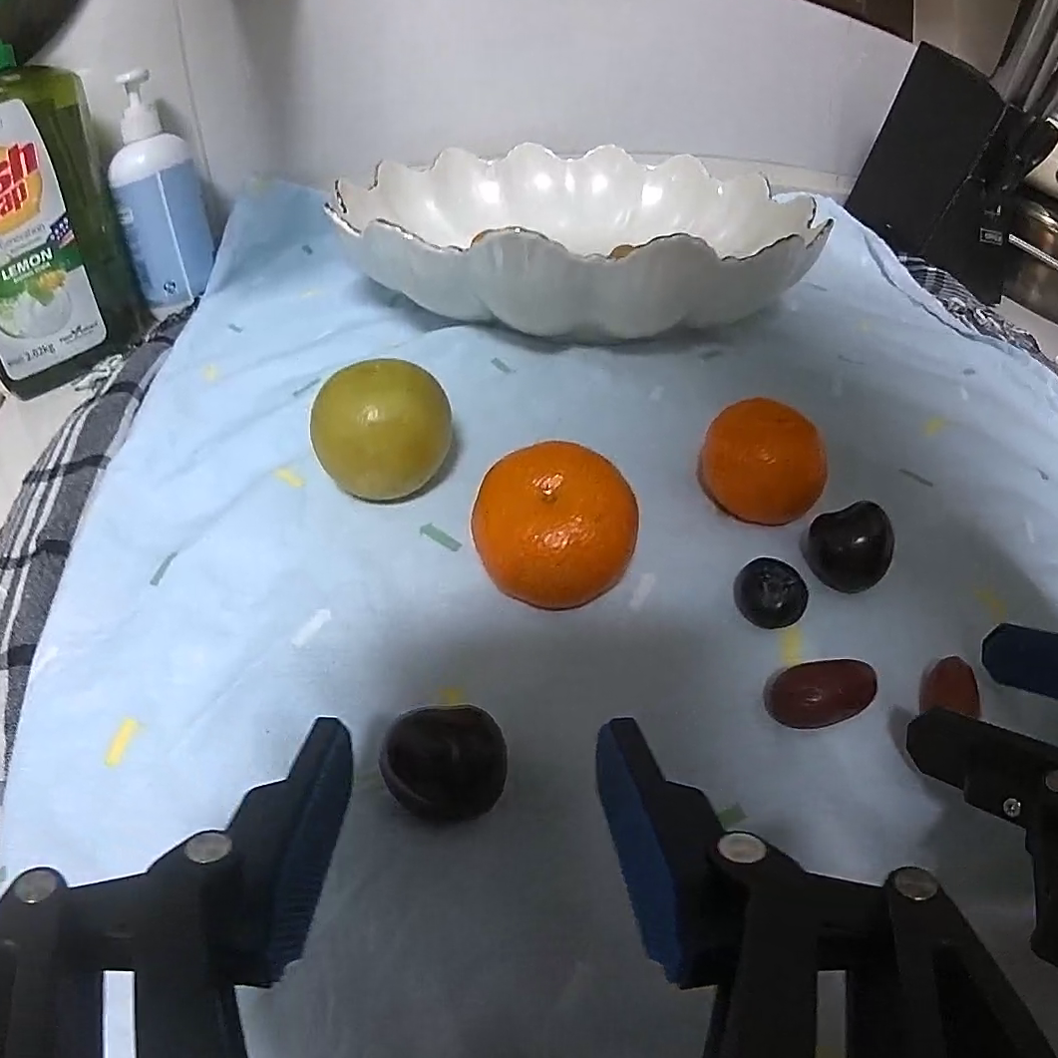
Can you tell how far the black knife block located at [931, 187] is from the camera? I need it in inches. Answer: 13.0 inches.
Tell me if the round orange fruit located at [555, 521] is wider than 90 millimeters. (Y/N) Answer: N.
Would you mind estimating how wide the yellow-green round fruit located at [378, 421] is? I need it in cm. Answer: 4.6 centimeters.
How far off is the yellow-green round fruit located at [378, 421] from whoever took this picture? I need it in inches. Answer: 7.2 inches.
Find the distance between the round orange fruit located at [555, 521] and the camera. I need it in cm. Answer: 15.5 centimeters.
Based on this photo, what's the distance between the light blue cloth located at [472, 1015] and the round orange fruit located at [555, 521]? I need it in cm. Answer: 11.8 centimeters.
